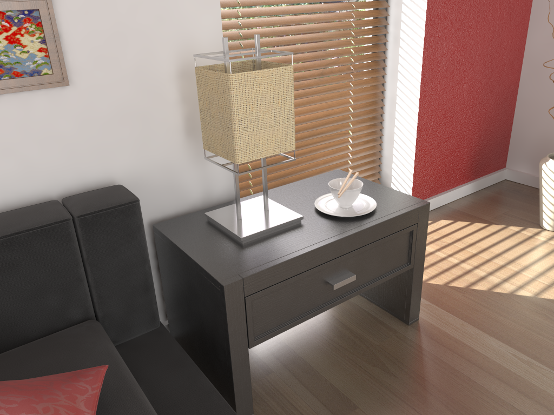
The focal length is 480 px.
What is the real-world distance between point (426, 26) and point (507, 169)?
1.11 meters

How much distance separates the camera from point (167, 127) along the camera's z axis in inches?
52.4

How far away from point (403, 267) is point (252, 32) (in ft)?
3.18

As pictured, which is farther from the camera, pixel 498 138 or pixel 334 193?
pixel 498 138

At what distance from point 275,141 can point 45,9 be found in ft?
1.94

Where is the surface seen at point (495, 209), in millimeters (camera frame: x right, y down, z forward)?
(1064, 12, 2333)

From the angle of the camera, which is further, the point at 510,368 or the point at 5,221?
the point at 510,368

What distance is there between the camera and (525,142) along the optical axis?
256 cm

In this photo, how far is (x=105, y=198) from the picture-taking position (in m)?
1.14

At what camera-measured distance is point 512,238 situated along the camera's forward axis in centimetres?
206

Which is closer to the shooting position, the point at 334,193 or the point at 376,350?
the point at 334,193

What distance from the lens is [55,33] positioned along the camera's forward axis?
1.09 meters

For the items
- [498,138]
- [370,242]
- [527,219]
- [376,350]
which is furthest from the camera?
[498,138]

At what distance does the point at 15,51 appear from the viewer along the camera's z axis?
1.06 m

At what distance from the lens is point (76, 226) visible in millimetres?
1093

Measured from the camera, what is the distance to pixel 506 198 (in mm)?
2459

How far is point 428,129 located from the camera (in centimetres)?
218

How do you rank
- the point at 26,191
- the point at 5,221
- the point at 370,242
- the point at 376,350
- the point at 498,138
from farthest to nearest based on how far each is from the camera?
the point at 498,138 → the point at 376,350 → the point at 370,242 → the point at 26,191 → the point at 5,221

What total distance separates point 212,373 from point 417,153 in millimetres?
1401

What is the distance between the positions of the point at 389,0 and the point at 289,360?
155cm

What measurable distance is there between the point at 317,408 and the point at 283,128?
733 mm

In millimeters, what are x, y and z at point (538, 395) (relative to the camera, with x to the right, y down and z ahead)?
(692, 498, 1272)

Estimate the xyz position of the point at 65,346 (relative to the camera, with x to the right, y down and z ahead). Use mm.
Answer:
(-466, 307, 1056)
